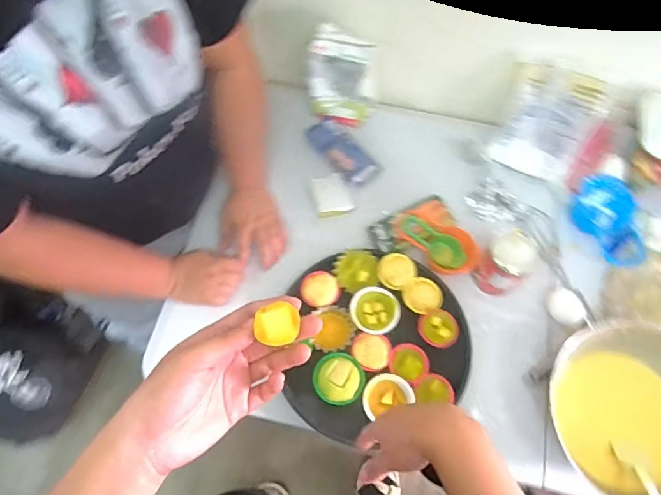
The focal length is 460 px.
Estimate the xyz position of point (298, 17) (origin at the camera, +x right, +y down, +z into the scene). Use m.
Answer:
(-0.052, -0.376, 0.759)

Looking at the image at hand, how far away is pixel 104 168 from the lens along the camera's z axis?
50.8 cm

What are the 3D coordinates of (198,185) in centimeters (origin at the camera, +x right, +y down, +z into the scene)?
(-20.1, -9.4, 71.0)

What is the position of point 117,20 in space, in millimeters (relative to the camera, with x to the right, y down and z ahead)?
(-199, -213, 435)

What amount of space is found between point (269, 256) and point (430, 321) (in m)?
0.265

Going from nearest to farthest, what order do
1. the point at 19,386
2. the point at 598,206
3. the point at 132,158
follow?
the point at 132,158
the point at 598,206
the point at 19,386

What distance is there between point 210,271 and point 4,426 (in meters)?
0.884

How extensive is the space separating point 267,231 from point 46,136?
337mm

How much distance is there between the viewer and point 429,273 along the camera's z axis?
73.2 centimetres

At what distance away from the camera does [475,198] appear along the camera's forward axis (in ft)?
2.533

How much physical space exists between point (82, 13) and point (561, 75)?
0.632 metres

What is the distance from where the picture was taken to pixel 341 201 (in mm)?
765

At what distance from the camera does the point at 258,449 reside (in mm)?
1200

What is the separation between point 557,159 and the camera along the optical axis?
74.4 cm

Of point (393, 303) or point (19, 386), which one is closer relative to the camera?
point (393, 303)

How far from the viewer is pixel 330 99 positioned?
79.5 cm

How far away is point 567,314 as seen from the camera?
687 mm

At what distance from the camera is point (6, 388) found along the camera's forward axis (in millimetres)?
1089

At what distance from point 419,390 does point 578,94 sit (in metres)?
0.493

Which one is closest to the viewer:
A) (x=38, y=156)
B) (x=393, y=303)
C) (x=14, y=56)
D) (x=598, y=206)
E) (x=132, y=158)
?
(x=14, y=56)

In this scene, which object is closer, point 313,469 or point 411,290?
point 411,290

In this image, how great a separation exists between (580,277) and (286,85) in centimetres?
58.3
